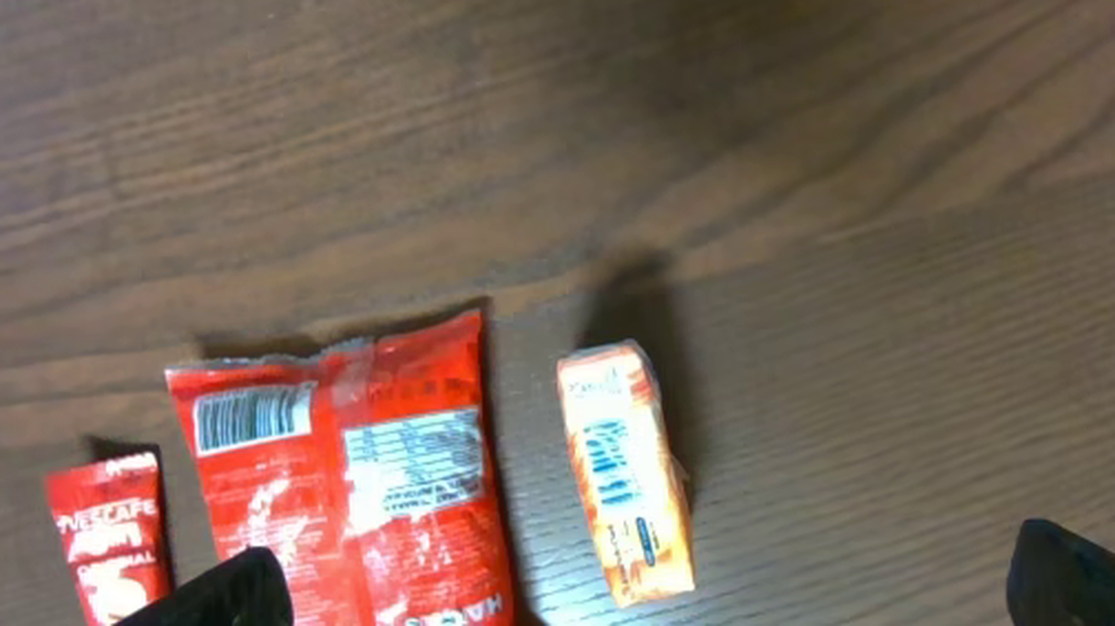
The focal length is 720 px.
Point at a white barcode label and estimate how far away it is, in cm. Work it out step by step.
Location: (246, 416)
Opposite edges: (195, 427), (308, 406)
Size in the image = √((308 − 195)² + (427 − 406)²) = 115 px
Physical size ≈ 4.0 cm
Depth = focal length × physical size ÷ size in the image = 720 × 4.0 ÷ 115 = 25.0 cm
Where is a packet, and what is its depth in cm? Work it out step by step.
Location: (620, 456)
Opposite edges: (593, 347), (660, 597)
Size in the image = √((660 − 593)² + (597 − 347)²) = 259 px
Physical size ≈ 7.7 cm
Depth = focal length × physical size ÷ size in the image = 720 × 7.7 ÷ 259 = 21.4 cm
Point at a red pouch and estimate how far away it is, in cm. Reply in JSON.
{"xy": [102, 494], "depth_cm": 25.9}
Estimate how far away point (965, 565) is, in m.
0.26
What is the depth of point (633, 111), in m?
0.26
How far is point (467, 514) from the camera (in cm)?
23.9
